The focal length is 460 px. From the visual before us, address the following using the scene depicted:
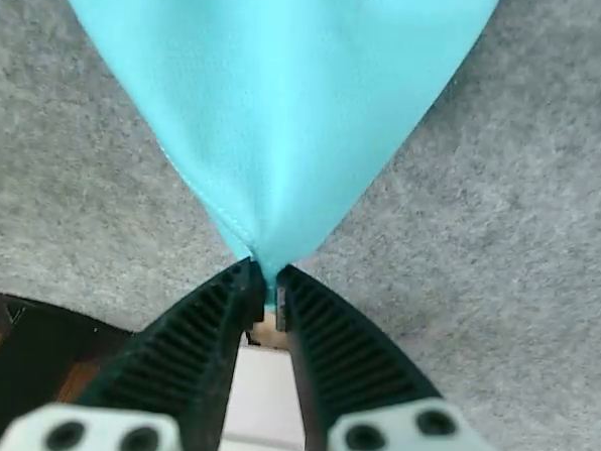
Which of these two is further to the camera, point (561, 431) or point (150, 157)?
point (561, 431)

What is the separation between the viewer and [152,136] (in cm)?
18.6

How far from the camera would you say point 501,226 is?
0.652 feet

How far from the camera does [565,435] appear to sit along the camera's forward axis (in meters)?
0.291

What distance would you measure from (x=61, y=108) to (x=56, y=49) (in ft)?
0.078

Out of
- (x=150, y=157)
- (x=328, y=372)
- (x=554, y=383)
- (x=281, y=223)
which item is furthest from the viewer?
(x=554, y=383)

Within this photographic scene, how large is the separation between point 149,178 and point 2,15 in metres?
0.078

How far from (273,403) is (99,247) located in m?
0.112

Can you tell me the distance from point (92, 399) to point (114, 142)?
13.1 cm

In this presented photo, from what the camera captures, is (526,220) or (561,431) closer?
(526,220)

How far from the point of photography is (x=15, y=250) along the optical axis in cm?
23.0

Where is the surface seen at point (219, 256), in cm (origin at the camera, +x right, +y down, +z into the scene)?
(-3.9, 1.5, 22.3)

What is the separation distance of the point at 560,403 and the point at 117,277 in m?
0.259

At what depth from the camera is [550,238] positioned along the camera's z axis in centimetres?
20.1

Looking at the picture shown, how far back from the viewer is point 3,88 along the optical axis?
0.580ft

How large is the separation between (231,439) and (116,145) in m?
0.125

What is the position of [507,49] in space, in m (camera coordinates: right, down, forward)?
(0.070, -0.059, 0.154)

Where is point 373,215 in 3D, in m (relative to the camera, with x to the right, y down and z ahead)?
(0.032, -0.004, 0.201)

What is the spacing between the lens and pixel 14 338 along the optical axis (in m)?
0.232

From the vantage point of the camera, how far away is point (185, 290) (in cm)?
23.9

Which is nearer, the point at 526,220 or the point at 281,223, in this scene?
the point at 281,223

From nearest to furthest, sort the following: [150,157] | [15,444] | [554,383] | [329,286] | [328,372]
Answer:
[15,444] → [328,372] → [150,157] → [329,286] → [554,383]

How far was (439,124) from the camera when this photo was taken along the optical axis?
0.568ft
